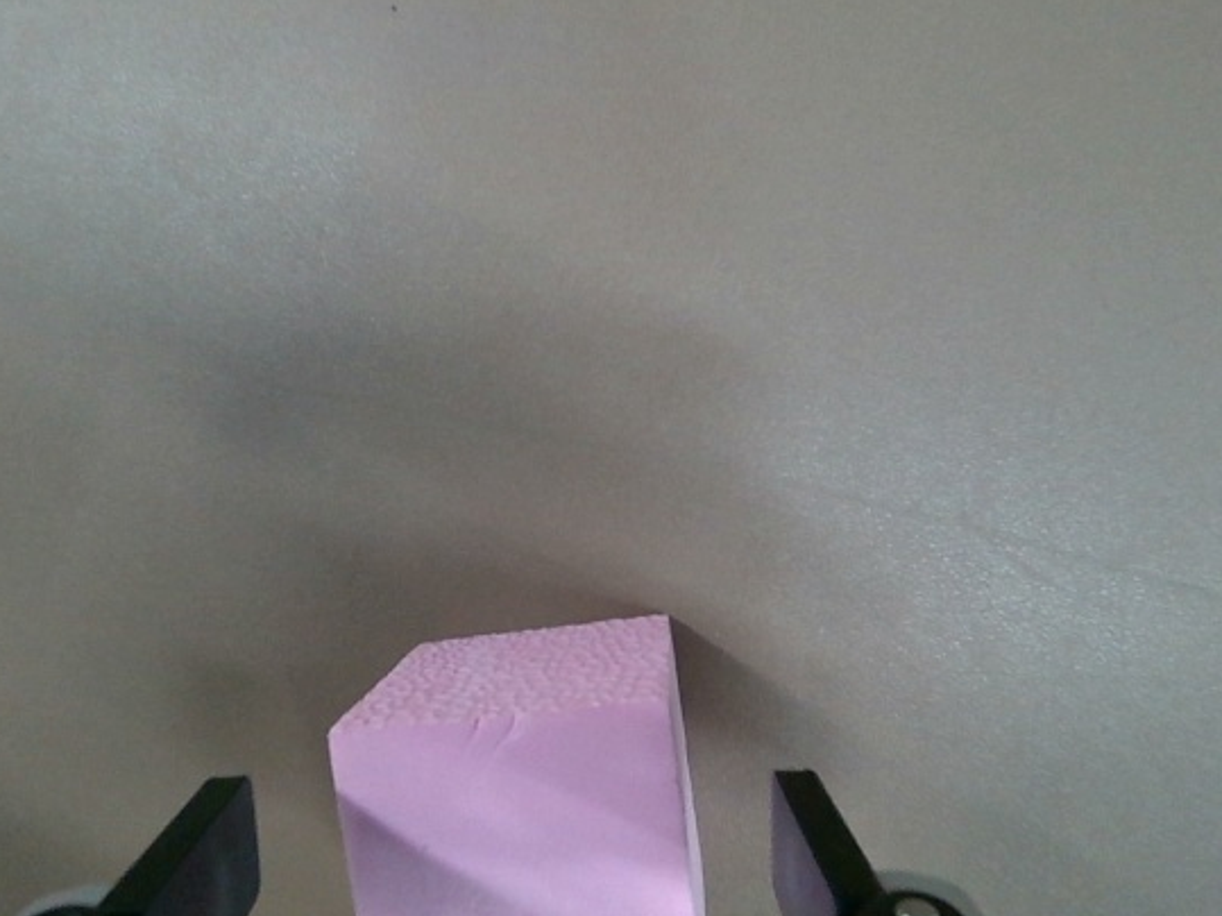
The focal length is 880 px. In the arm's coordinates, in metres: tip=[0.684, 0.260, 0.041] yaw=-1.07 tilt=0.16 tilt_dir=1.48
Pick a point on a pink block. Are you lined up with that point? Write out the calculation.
Pink block: at (527, 828)
Going straight down, the gripper lands at: (516, 785)
Offset right in the picture ≈ 0.006 m
Offset up in the picture ≈ 0.002 m
Picture right, in the arm's axes = (cos(yaw), sin(yaw)) = (cos(-1.07), sin(-1.07)) = (0.480, -0.877)
Picture up, in the arm's axes = (-sin(yaw), cos(yaw)) = (0.877, 0.480)
Move = offset right * picture right + offset up * picture up = 0.006 * (0.480, -0.877) + 0.002 * (0.877, 0.480) = (0.005, -0.004) m
Goal = tip + move = (0.684, 0.260) + (0.005, -0.004) = (0.689, 0.256) m
Length of the move = sqrt(0.005^2 + (-0.004)^2) = 0.006 m
Lined up (within 0.02 m)? 0.006 < 0.02, so yes
